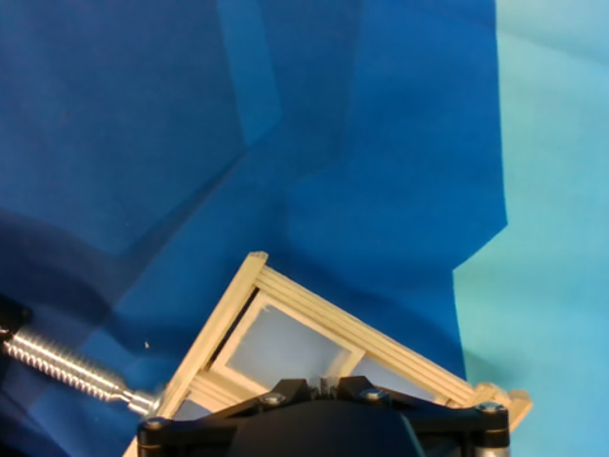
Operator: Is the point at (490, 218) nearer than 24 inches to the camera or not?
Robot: Yep.
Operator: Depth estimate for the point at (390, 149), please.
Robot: ~10.0 inches.
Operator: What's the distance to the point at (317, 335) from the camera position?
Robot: ~10.9 inches.
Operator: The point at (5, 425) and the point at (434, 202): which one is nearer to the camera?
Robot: The point at (434, 202).
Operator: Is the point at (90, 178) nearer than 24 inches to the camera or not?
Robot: Yep.
